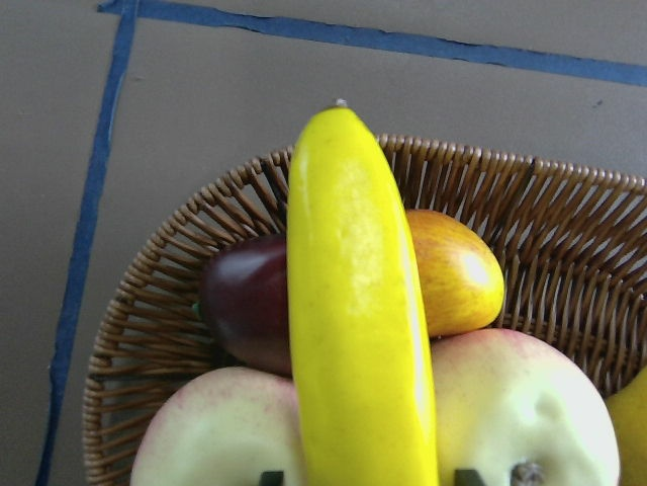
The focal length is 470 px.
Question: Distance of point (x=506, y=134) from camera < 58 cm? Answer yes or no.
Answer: yes

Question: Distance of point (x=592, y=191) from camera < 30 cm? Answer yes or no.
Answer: yes

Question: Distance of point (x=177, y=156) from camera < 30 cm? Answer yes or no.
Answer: yes

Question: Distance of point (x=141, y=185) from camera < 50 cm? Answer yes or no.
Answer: yes

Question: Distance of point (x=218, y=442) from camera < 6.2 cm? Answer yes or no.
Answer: no

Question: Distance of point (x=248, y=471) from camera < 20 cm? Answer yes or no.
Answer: yes

